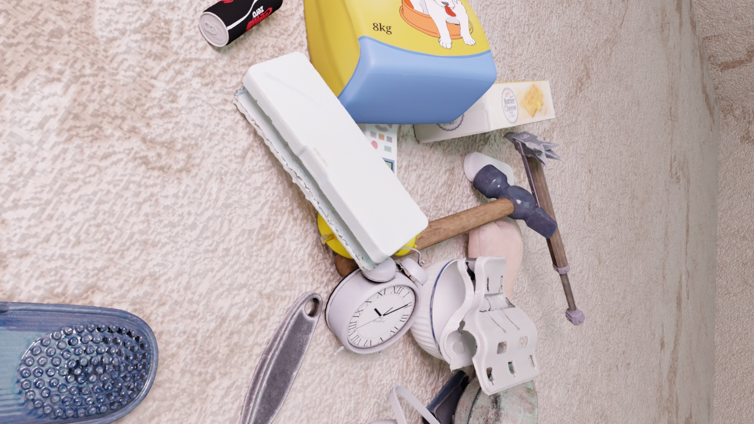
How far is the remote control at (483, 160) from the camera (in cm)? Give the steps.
Edge pixels: (463, 166), (512, 170)
True size across the view ≈ 7.4 cm
Size in the image = √((512 - 463)² + (170 - 166)²) = 49 px
Focal length ≈ 540 px
Depth = focal length × true size / size in the image = 540 × 7.4 / 49 = 81.6 cm
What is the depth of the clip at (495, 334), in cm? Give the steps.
Edge pixels: (489, 257), (489, 394)
True size across the view ≈ 15.5 cm
Size in the image = 394 - 257 = 137 px
Depth = focal length × true size / size in the image = 540 × 15.5 / 137 = 61.1 cm
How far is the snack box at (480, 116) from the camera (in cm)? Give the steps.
Edge pixels: (413, 125), (552, 97)
True size across the view ≈ 18.9 cm
Size in the image = √((552 - 413)² + (125 - 97)²) = 142 px
Depth = focal length × true size / size in the image = 540 × 18.9 / 142 = 71.9 cm
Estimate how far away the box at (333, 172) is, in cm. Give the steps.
Edge pixels: (257, 63), (398, 250)
True size across the view ≈ 20.5 cm
Size in the image = √((398 - 257)² + (250 - 63)²) = 234 px
Depth = focal length × true size / size in the image = 540 × 20.5 / 234 = 47.3 cm
